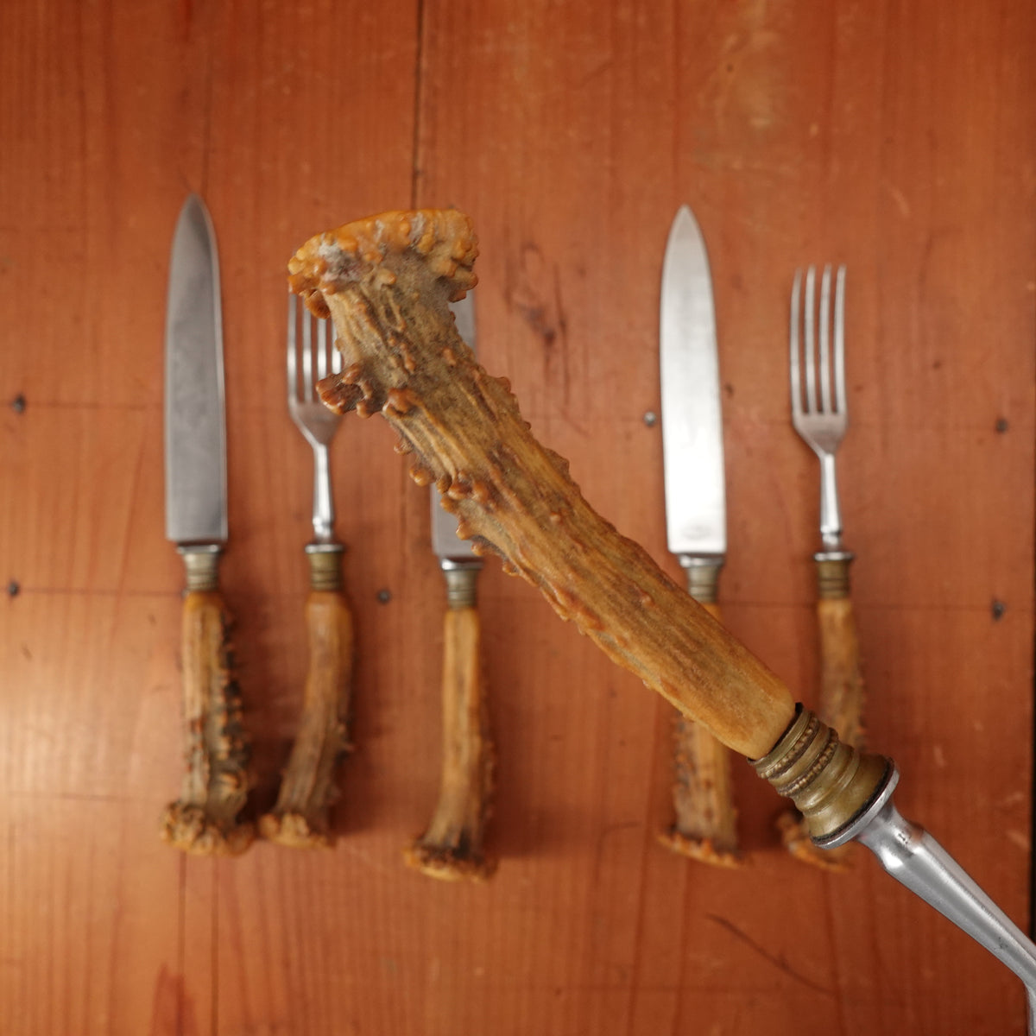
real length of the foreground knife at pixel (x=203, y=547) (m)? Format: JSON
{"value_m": 0.233}

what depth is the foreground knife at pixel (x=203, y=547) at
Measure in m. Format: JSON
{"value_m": 0.450}

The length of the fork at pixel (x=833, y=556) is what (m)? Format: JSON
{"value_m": 0.212}

